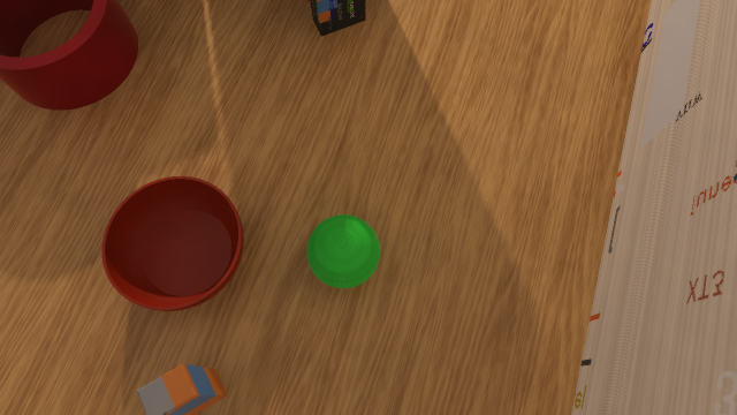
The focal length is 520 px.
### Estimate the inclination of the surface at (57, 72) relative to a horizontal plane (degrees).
90°

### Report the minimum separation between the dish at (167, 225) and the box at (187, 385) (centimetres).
3.3 cm

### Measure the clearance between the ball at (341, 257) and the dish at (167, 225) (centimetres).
3.7 cm

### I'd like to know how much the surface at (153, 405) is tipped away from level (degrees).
0°

